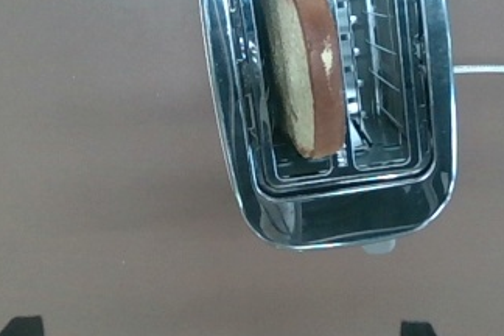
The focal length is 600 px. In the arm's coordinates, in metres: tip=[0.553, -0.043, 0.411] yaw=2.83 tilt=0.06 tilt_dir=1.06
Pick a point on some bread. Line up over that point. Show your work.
Bread: pixel (304, 64)
Going straight down, the gripper lands at: (252, 146)
Gap right in the image ≈ 0.031 m
Gap up in the image ≈ 0.057 m
Image right, in the arm's axes = (cos(yaw), sin(yaw)) = (cos(2.83), sin(2.83)) = (-0.952, 0.307)
Image up, in the arm's axes = (-sin(yaw), cos(yaw)) = (-0.307, -0.952)
Move = gap right × image right + gap up × image up = 0.031 × (-0.952, 0.307) + 0.057 × (-0.307, -0.952) = (-0.047, -0.045) m
New position = tip + move = (0.553, -0.043) + (-0.047, -0.045) = (0.506, -0.088) m
Distance to move = √((-0.047)² + (-0.045)²) = 0.065 m
Lined up to begin with (within 0.02 m)? 0.065 ≥ 0.02, so no
